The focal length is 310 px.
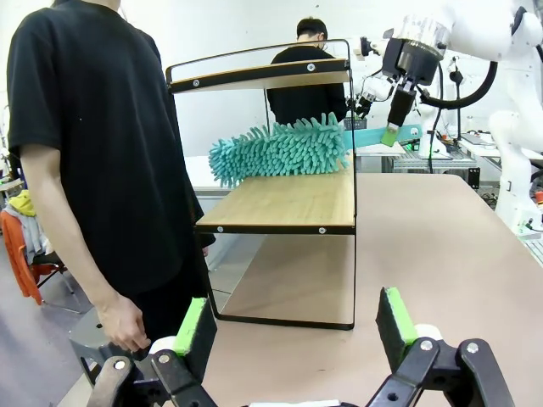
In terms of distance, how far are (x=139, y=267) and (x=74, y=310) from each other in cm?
173.7

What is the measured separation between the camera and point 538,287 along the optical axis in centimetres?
38.9

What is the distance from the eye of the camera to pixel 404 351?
101 mm

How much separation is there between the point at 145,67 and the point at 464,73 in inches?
140.52

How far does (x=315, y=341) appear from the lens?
386 millimetres

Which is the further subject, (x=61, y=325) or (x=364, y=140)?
(x=61, y=325)

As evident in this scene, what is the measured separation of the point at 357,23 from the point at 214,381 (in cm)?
361.1

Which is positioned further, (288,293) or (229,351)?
(288,293)

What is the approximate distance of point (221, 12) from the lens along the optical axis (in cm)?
250.9

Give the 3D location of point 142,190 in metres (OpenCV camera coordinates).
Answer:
(-0.245, -0.052, 0.517)

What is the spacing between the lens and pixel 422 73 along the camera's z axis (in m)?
0.391

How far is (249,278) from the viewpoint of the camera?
0.551 m

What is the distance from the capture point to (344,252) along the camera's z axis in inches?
23.53

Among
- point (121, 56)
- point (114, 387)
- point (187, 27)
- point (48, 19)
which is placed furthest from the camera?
point (187, 27)

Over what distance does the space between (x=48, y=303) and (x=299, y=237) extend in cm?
214.4

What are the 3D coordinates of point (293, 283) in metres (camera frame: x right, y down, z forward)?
(0.026, 0.113, 0.522)

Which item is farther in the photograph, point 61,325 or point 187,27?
point 187,27

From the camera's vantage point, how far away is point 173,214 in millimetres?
612

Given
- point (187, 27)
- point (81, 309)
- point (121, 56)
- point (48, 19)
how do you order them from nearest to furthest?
point (48, 19), point (121, 56), point (81, 309), point (187, 27)

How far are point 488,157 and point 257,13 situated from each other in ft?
9.543

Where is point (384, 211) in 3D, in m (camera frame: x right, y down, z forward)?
(0.275, -0.019, 0.755)

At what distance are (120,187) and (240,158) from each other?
0.227 meters

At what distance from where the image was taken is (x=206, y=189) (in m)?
1.227
